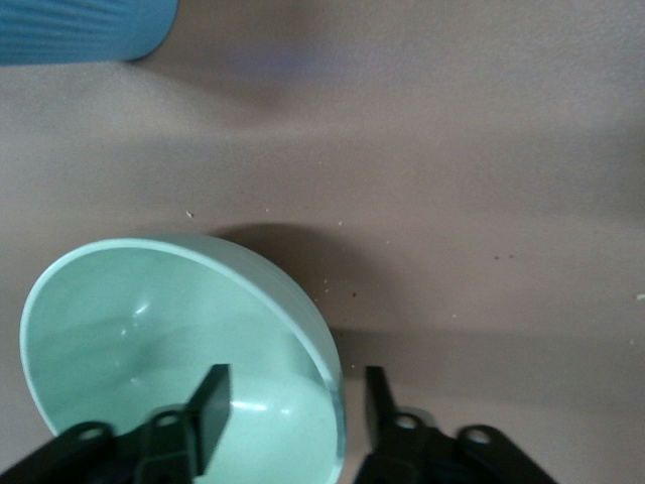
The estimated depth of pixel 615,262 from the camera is 5.7in.
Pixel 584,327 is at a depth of 6.1in.
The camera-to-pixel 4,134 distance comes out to 7.4in.
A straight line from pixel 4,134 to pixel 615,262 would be 10.8in long.
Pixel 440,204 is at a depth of 6.0in.
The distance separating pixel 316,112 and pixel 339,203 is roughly 1.4in.
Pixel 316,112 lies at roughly 5.9in from the camera.
